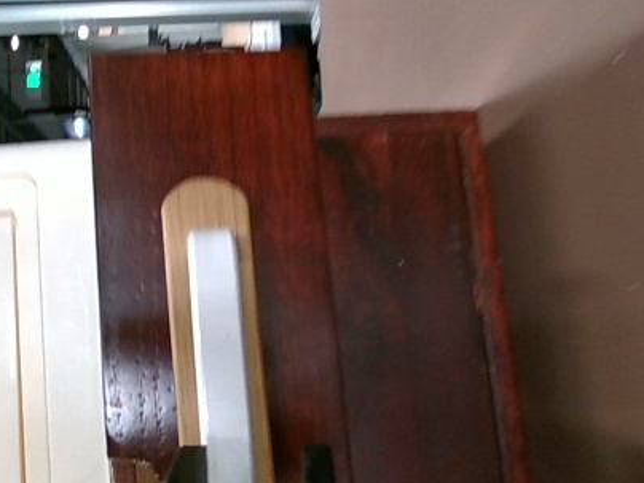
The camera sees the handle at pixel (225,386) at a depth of eighteen centimetres.
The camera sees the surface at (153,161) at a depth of twenty-one centimetres.
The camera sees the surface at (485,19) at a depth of thirty-one centimetres.
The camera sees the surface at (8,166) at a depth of thirty centimetres.
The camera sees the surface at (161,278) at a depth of twenty-one centimetres.
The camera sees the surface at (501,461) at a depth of thirty-two centimetres.
